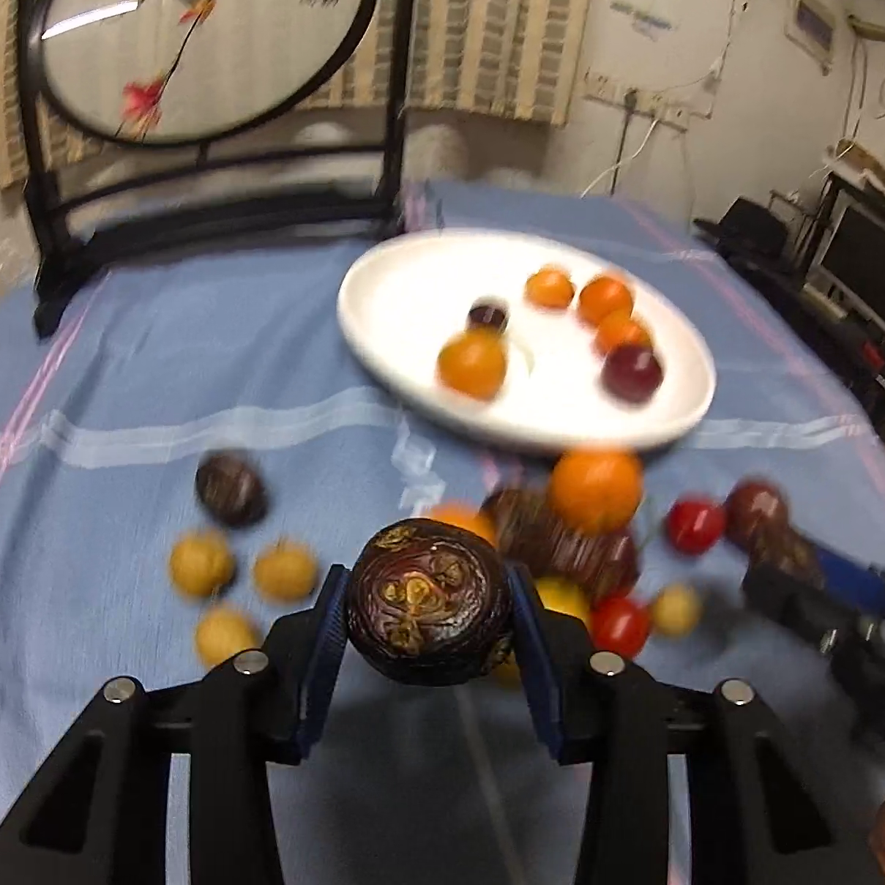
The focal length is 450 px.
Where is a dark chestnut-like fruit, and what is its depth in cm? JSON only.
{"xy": [427, 605], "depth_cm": 10.1}
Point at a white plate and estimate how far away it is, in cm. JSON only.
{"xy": [411, 290], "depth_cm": 31.3}
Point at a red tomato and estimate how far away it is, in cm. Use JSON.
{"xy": [695, 522], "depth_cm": 18.4}
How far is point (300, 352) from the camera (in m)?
0.270
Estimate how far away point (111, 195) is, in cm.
27.5
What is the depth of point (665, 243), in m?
0.487
